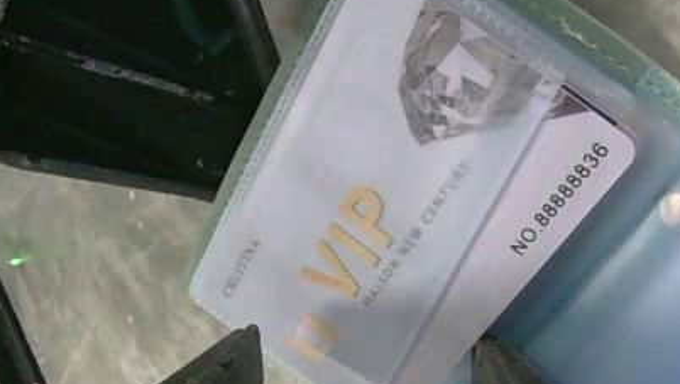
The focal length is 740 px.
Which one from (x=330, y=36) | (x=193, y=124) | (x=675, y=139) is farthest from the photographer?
(x=193, y=124)

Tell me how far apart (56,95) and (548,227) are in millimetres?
98

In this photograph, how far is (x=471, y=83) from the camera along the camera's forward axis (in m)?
0.129

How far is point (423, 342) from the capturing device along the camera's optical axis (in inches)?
5.64

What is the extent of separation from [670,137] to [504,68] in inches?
1.18

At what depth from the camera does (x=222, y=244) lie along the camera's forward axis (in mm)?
160

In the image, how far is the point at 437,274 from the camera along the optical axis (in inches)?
5.46

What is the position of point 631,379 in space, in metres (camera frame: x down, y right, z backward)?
(0.033, 0.052, -0.124)

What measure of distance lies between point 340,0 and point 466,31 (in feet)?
0.081

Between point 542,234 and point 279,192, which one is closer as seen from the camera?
point 542,234

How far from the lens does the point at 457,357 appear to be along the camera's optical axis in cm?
14.1

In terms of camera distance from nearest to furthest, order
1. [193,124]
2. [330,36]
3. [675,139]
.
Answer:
1. [675,139]
2. [330,36]
3. [193,124]

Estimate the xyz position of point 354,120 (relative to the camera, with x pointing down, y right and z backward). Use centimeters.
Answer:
(-1.3, 0.3, -14.1)

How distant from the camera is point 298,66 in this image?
0.146 meters

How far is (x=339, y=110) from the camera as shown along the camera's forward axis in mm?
142

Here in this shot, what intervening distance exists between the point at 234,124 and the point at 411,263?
0.167ft

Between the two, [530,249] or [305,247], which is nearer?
[530,249]

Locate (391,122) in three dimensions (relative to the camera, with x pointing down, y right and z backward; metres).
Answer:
(-0.013, 0.010, -0.137)

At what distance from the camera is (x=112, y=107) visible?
15.3 cm

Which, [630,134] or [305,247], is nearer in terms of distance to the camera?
[630,134]

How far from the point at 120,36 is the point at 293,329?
6.7 centimetres

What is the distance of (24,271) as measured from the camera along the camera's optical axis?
12.98 inches
